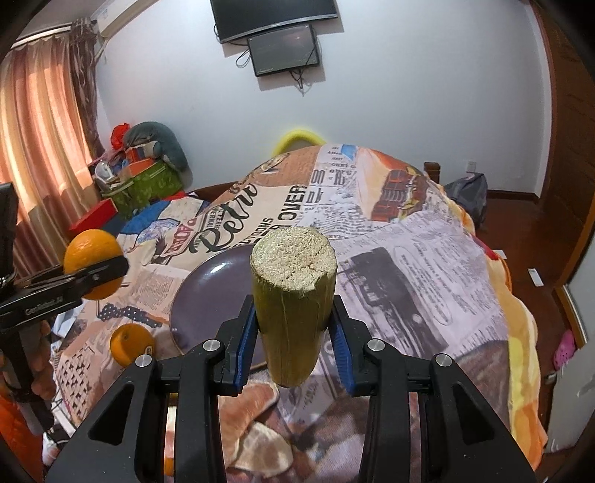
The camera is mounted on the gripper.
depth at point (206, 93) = 1238 mm.
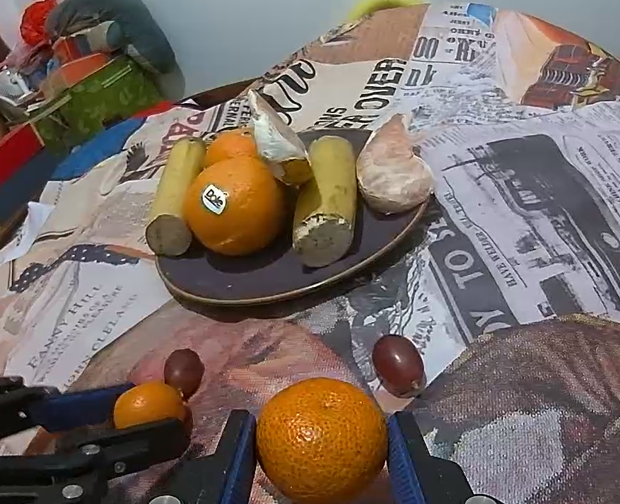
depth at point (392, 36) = 587 mm.
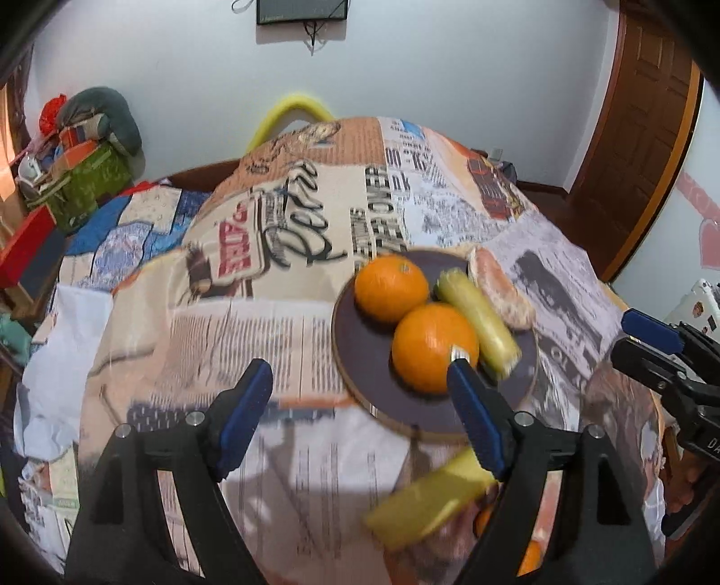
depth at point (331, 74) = 1026 mm.
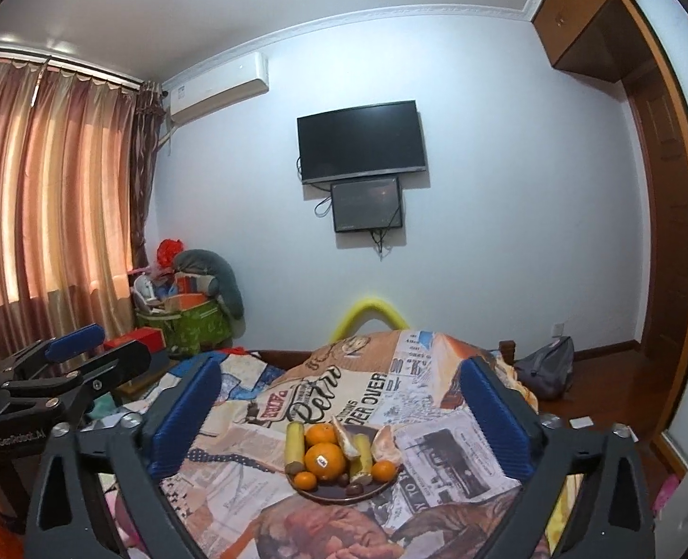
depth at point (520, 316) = 1577 mm.
